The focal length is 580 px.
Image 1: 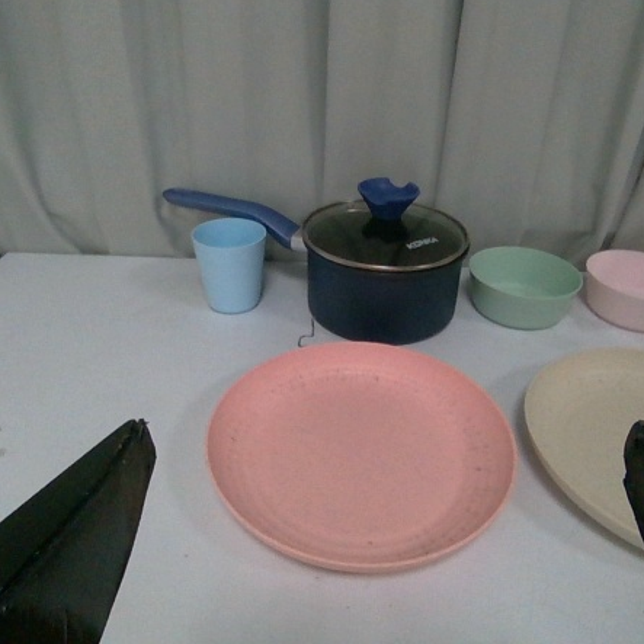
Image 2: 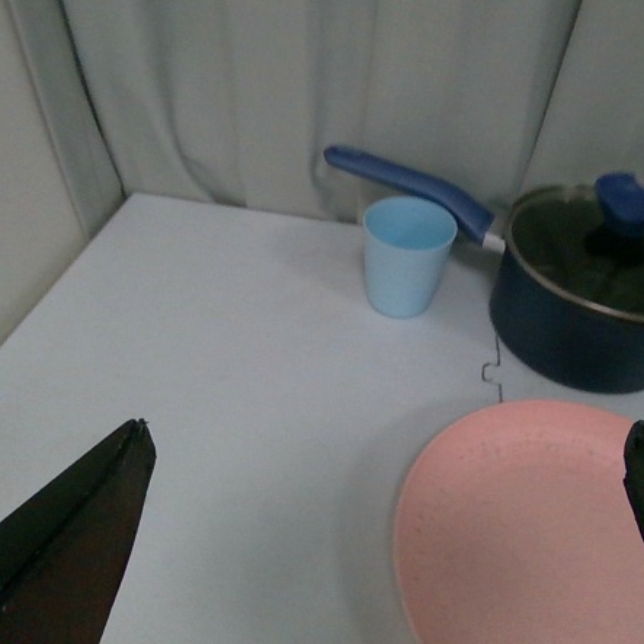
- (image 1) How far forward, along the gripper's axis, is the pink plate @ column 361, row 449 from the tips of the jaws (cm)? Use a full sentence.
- Along the gripper's pointing direction, the pink plate @ column 361, row 449 lies ahead of the fingertips by 25.6cm.
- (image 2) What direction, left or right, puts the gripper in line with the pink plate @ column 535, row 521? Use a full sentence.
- To reach the pink plate @ column 535, row 521, the hand has to go right.
